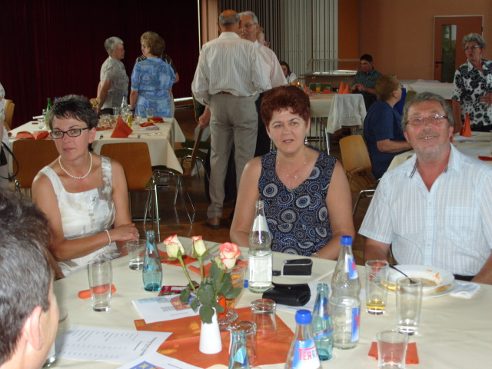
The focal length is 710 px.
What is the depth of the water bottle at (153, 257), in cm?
221.4
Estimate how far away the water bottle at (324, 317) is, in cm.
176.1
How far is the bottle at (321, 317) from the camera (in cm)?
176.1
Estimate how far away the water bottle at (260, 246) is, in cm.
217.1
